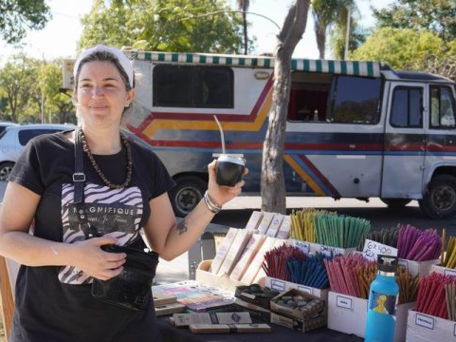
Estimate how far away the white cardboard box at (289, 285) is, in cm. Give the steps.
Opposite edges: (259, 281), (328, 295)
Actual size ≈ 29.5 cm
Size in pixels = √((328 - 259)² + (295 - 281)²) = 70 px
Focal length ≈ 600 px
Depth = focal length × actual size / size in pixels = 600 × 29.5 / 70 = 252.9 cm
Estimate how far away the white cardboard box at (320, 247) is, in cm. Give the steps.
Opposite edges: (286, 241), (356, 251)
Actual size ≈ 31.8 cm
Size in pixels = √((356 - 286)² + (251 - 241)²) = 71 px
Depth = focal length × actual size / size in pixels = 600 × 31.8 / 71 = 268.7 cm
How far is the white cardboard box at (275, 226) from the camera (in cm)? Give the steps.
Opposite edges: (280, 214), (270, 236)
Actual size ≈ 12.7 cm
Size in pixels = √((280 - 270)² + (236 - 214)²) = 24 px
Depth = focal length × actual size / size in pixels = 600 × 12.7 / 24 = 317.5 cm
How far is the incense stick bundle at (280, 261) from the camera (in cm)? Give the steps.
Opposite edges: (292, 245), (269, 277)
Actual size ≈ 17.2 cm
Size in pixels = √((292 - 269)² + (277 - 245)²) = 39 px
Depth = focal length × actual size / size in pixels = 600 × 17.2 / 39 = 264.6 cm
